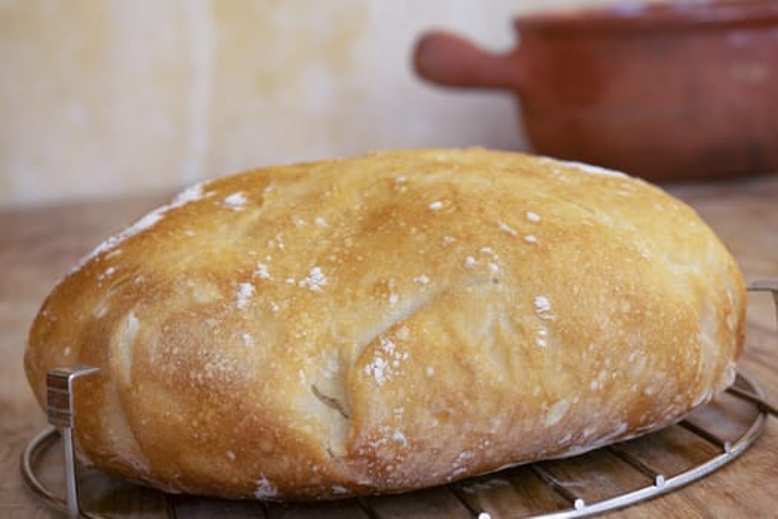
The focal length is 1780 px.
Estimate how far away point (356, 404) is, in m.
0.618
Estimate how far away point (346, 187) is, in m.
0.682
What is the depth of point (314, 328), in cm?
62.7
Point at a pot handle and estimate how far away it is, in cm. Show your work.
Pixel: (463, 63)
Edges: (414, 51), (519, 77)
Span in the image = √((519 - 414)² + (77 - 51)²) = 108 px
Physical span ≈ 6.9 cm
Distance from the camera = focal length × physical span / span in the image = 1780 × 6.9 / 108 = 113.7 cm
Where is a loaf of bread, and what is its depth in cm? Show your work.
Pixel: (387, 322)
Edges: (25, 364), (743, 286)
Span in the image = √((743 - 25)² + (364 - 286)²) = 722 px
Physical span ≈ 25.8 cm
Distance from the camera = focal length × physical span / span in the image = 1780 × 25.8 / 722 = 63.6 cm
